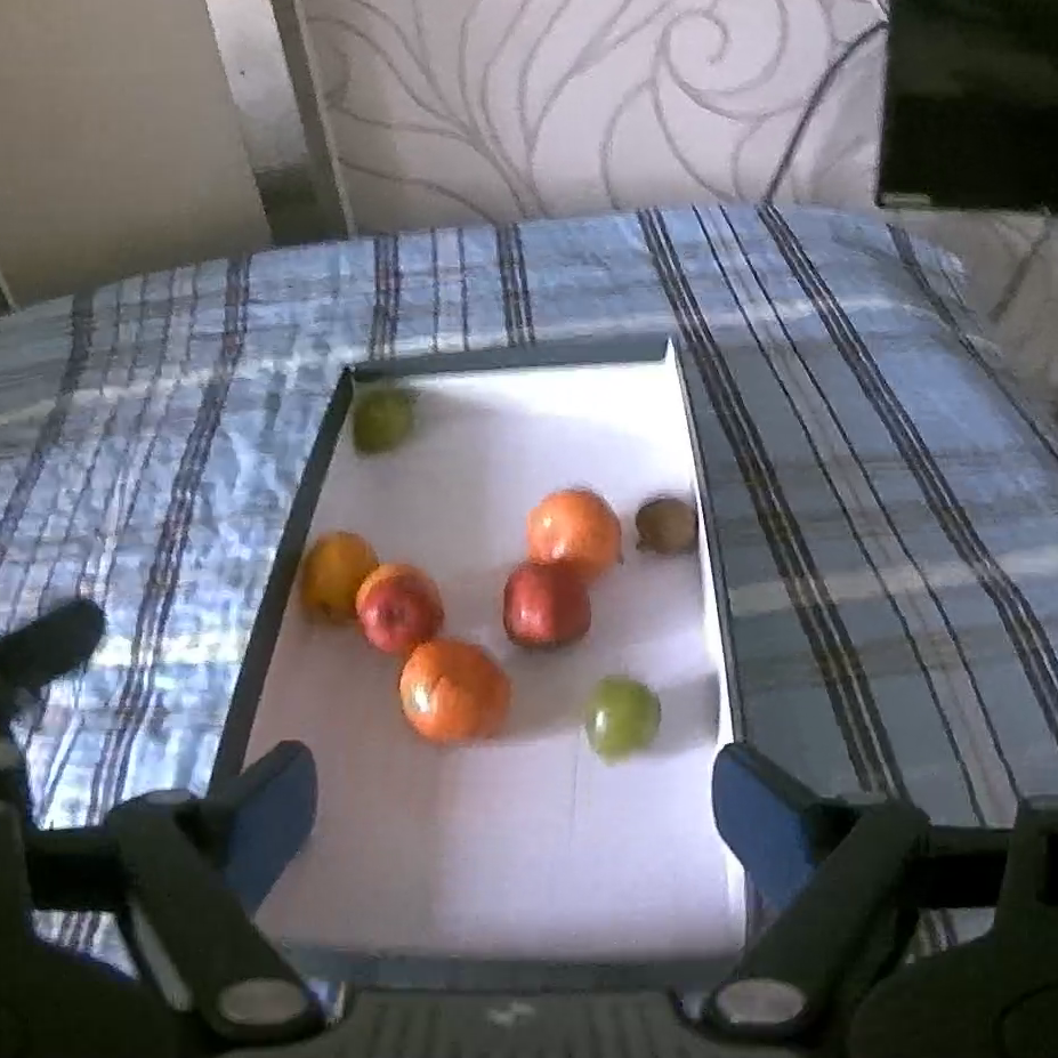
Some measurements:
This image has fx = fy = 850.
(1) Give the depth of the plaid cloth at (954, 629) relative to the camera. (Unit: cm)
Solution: roughly 31.4 centimeters
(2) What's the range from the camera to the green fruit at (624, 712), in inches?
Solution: roughly 11.2 inches
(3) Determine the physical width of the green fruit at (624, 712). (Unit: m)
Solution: roughly 0.025 meters
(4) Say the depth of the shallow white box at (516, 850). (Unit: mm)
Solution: roughly 276 millimeters
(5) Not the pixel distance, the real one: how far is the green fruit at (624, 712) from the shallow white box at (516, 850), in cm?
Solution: roughly 6.0 centimeters
